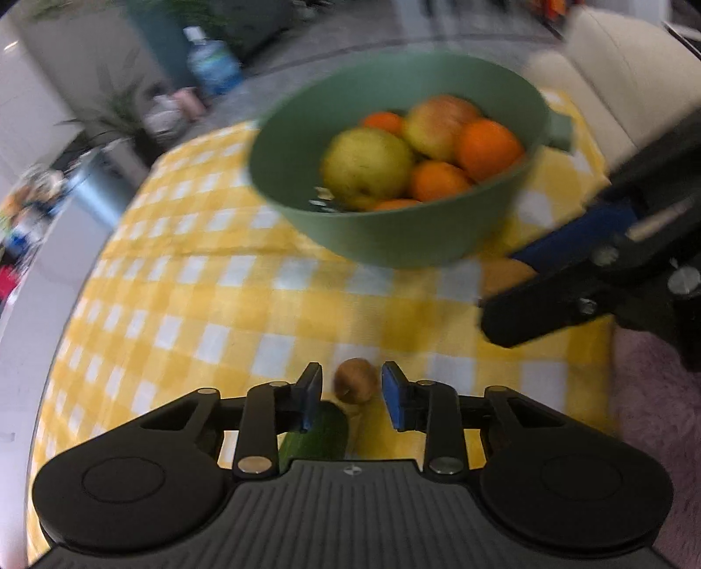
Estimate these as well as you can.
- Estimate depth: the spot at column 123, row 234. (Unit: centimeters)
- 35.7 cm.
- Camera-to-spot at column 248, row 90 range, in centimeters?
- 169.2 cm.
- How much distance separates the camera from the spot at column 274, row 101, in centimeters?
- 144.6 cm.
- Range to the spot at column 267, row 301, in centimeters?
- 21.8 cm.
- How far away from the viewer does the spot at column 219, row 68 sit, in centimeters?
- 170.8 cm.
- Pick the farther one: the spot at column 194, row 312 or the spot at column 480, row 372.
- The spot at column 194, row 312.
